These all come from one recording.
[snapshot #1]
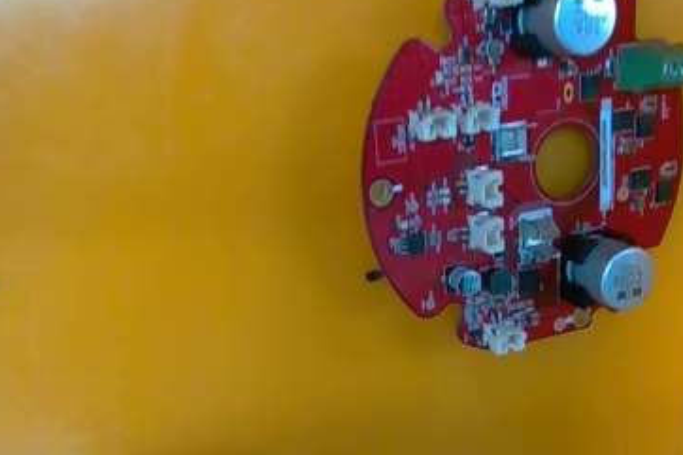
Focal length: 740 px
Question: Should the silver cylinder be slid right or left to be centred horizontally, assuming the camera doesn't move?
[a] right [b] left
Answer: [b]

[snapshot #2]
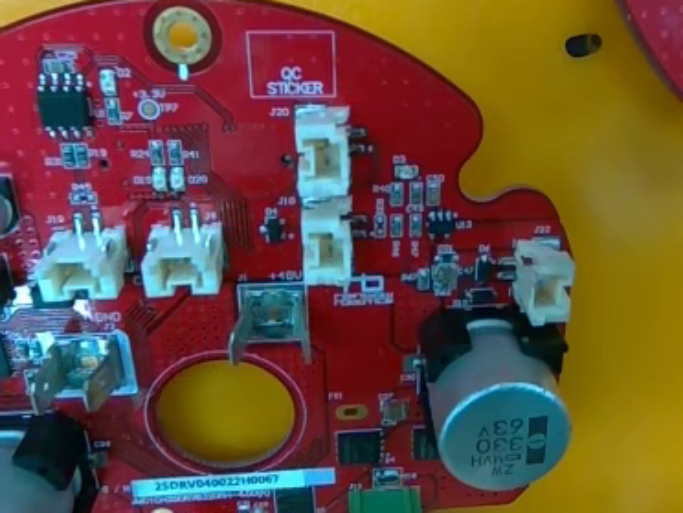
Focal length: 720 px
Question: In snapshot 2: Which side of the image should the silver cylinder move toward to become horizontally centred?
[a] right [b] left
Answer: [b]

